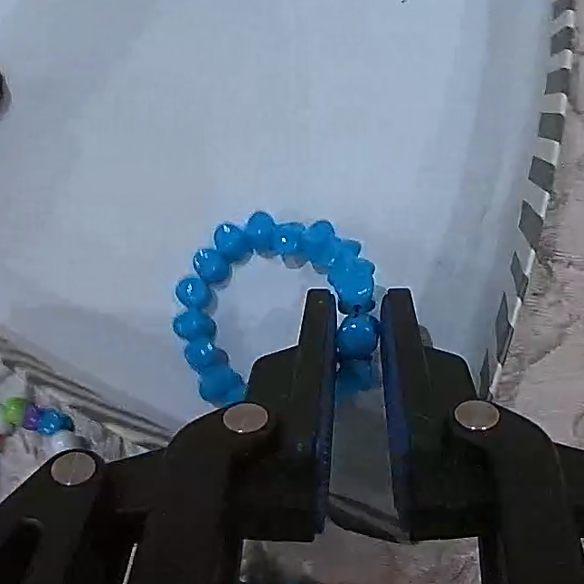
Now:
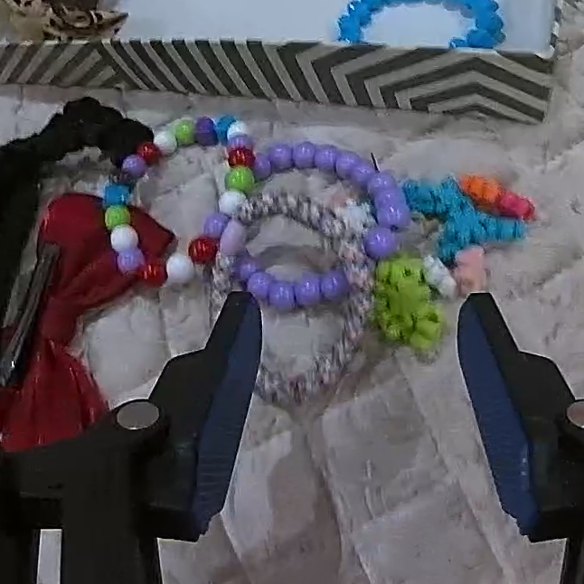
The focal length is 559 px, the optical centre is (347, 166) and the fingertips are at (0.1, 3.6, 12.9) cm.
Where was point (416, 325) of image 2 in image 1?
out of view
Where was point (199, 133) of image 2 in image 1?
[27, 420]
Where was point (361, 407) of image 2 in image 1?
out of view
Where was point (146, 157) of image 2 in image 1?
out of view
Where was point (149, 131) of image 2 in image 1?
out of view
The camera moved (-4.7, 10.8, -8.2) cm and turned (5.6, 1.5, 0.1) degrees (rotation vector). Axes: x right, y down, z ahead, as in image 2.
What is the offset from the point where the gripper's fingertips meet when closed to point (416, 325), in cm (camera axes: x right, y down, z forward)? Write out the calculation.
In image 1: out of view, so can't triangulate
Depth by eye ≈ 15.0 cm
Right of the camera = (x - centre x) · depth / focal length = (416 - 347) · 15.0 / 559 = 1.9 cm
Down from the camera = (y - centre y) · depth / focal length = (325 - 166) · 15.0 / 559 = 4.3 cm
From the fingertips = (right, down, depth) - fingertips = (1.9, 4.3, 15.0) - (0.1, 3.6, 12.9) = (1.8, 0.7, 2.1) cm
Between the fingers? no
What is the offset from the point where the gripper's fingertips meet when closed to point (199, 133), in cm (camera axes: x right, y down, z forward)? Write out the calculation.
In image 1: (27, 420)
Lens distortion: too large to triangulate
Depth by eye ≈ 21.2 cm
Right of the camera ≈ -5.8 cm
Down from the camera ≈ -1.3 cm
From the fingertips = (right, down, depth) - fingertips = (-5.8, -1.3, 21.2) - (0.1, 3.6, 12.9) = (-5.9, -4.9, 8.3) cm
Between the fingers? no
